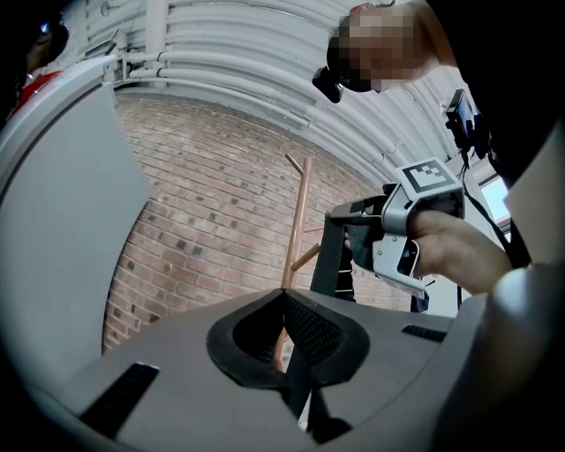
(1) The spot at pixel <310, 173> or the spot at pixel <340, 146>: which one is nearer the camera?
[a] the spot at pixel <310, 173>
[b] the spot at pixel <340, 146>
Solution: [a]
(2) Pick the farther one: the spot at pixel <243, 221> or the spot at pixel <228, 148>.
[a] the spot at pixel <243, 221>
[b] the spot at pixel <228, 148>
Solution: [b]
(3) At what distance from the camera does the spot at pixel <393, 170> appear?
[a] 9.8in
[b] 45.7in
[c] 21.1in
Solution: [b]
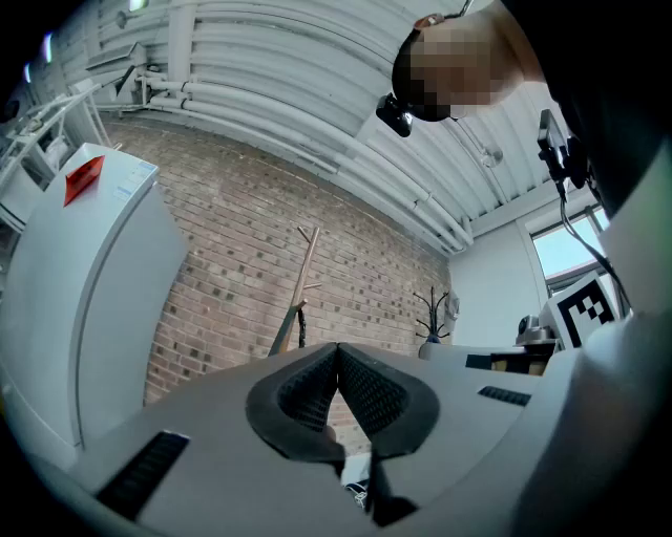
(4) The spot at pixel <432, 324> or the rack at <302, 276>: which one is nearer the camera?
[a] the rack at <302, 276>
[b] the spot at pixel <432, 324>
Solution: [a]
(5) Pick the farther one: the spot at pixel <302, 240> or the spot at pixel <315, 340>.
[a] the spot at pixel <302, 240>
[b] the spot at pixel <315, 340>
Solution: [a]
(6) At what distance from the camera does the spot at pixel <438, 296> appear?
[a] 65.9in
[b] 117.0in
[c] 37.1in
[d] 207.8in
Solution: [a]
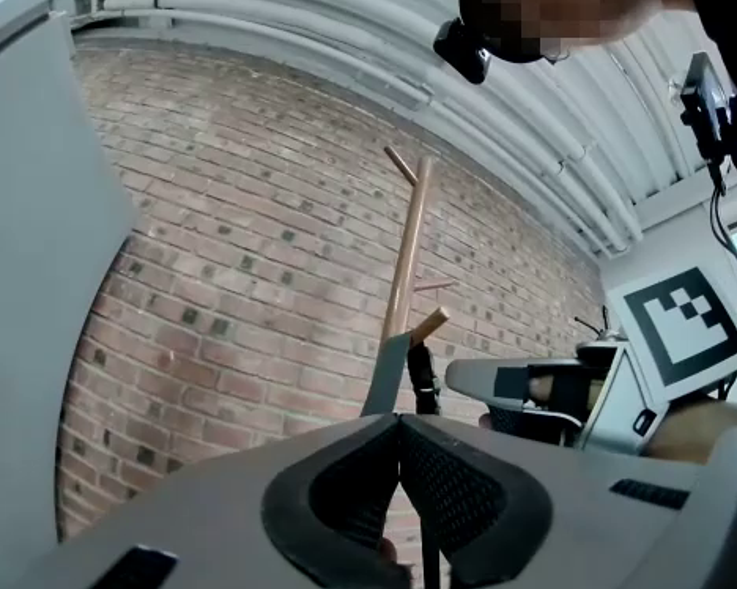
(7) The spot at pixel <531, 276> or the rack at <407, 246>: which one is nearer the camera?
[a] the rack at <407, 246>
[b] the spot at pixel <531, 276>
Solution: [a]
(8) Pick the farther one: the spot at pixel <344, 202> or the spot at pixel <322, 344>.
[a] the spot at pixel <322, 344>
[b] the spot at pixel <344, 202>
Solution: [b]
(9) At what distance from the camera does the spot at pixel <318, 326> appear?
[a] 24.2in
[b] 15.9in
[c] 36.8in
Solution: [a]
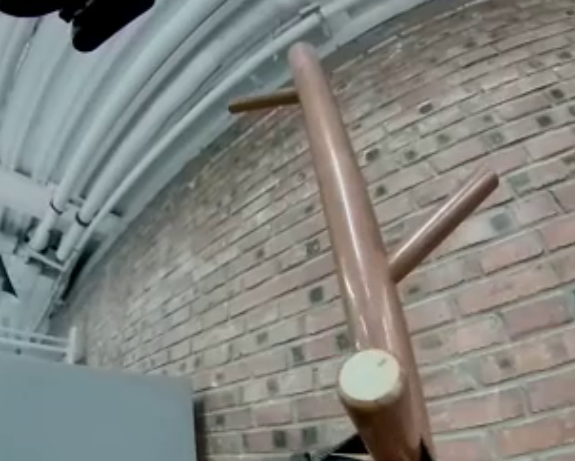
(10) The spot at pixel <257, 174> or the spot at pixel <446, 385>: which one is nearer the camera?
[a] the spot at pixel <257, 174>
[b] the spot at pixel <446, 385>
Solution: [b]
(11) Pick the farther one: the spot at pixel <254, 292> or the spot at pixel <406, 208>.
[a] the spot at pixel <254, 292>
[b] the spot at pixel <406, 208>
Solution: [a]
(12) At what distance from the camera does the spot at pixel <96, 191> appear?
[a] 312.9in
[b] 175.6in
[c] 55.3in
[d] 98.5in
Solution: [c]
